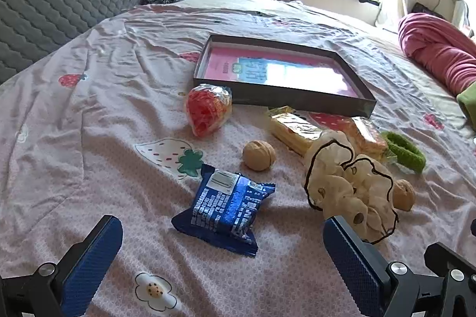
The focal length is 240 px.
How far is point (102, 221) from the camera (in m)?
0.097
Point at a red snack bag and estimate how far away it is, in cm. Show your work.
Location: (207, 108)
Edge pixels: (202, 84), (216, 129)
Size in pixels = √((216 - 202)² + (129 - 84)²) = 47 px
Actual size ≈ 5.5 cm
Distance from the camera = focal length × actual size / size in pixels = 240 × 5.5 / 47 = 28.1 cm
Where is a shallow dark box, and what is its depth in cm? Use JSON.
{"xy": [306, 100], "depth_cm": 34.6}
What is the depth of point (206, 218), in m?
0.177
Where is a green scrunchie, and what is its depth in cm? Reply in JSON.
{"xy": [406, 151], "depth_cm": 23.8}
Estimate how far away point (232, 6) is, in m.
1.069
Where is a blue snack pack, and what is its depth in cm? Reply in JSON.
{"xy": [225, 208], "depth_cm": 18.4}
